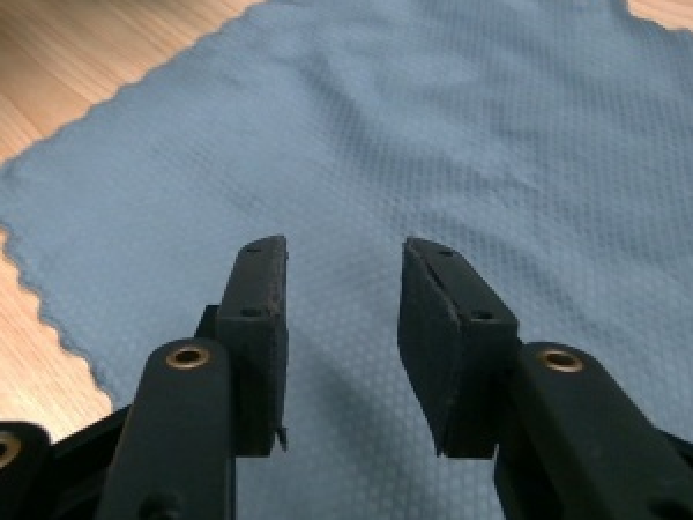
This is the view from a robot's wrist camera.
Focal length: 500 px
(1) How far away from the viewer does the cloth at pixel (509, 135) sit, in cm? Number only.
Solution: 17.9
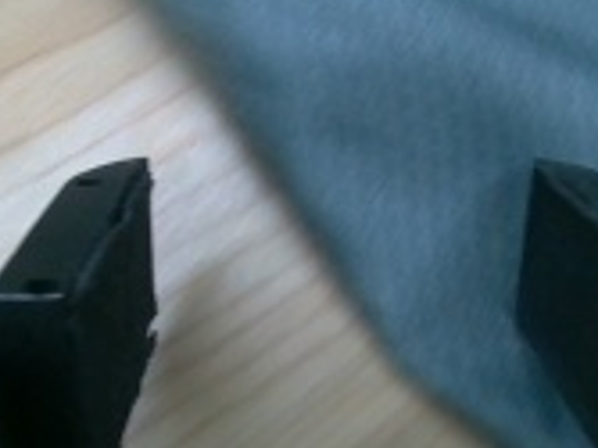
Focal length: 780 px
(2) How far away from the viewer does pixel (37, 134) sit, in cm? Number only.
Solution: 12.5
